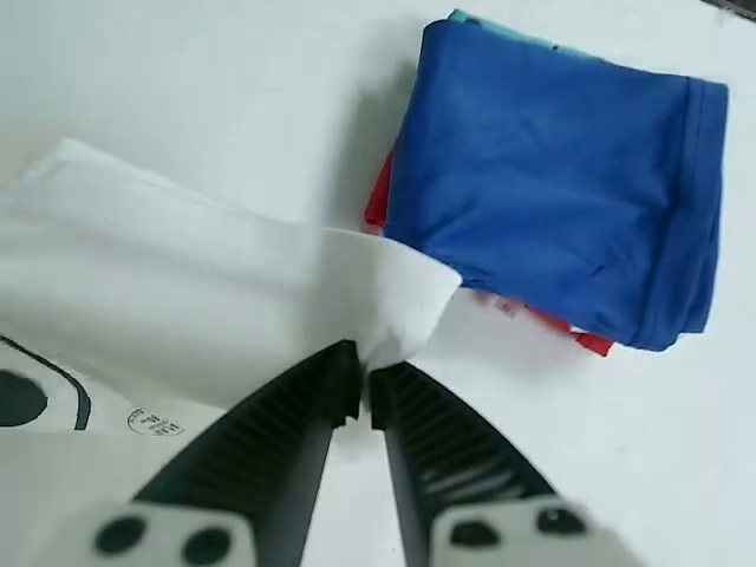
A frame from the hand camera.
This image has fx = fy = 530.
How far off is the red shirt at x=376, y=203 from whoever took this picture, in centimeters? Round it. 29 cm
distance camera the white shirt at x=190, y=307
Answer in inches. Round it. 7 in
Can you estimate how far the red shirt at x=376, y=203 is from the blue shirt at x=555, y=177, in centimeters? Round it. 9 cm
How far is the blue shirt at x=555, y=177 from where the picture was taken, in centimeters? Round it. 27 cm
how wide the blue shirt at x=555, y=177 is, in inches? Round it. 6 in
